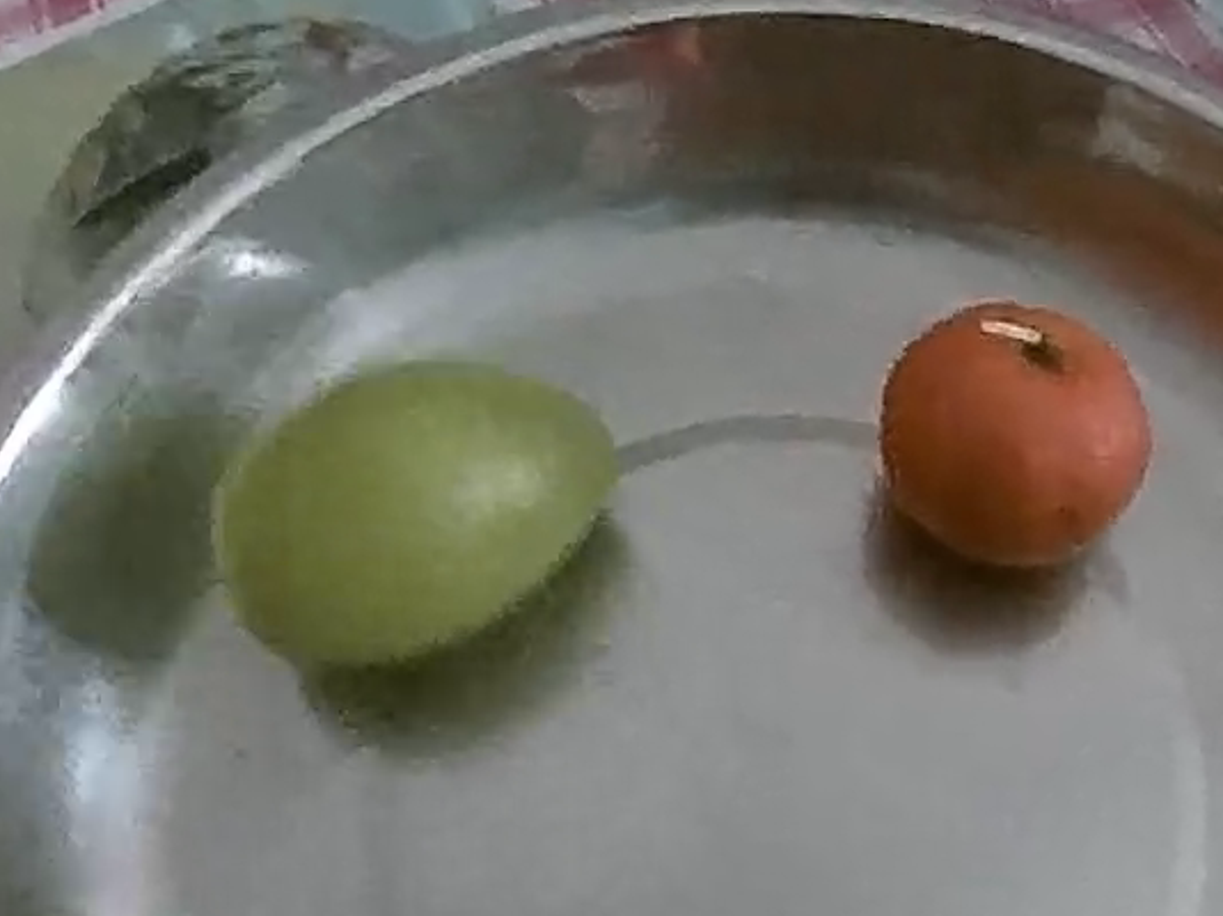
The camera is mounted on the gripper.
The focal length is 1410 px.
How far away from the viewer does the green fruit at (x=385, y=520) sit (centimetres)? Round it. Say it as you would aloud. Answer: seventeen centimetres
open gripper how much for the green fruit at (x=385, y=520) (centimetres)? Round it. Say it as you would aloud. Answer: five centimetres
